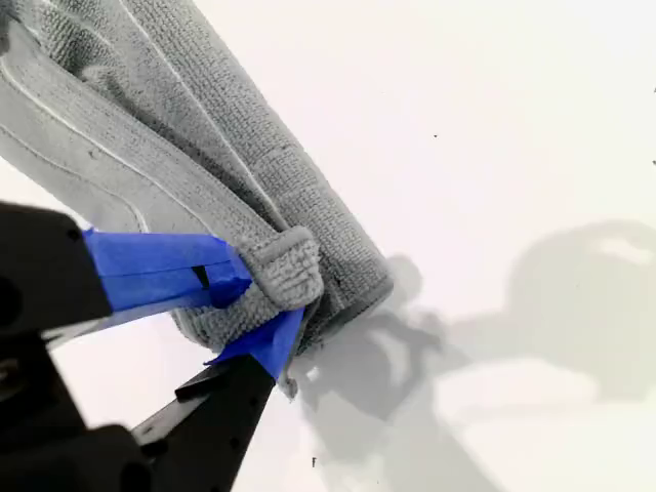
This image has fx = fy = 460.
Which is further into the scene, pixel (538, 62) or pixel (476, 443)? pixel (476, 443)
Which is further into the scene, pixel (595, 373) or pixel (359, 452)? pixel (359, 452)
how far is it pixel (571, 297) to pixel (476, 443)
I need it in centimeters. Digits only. 6.3
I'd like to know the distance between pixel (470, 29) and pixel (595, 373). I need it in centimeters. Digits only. 12.2
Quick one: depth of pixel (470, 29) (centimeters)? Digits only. 15.5
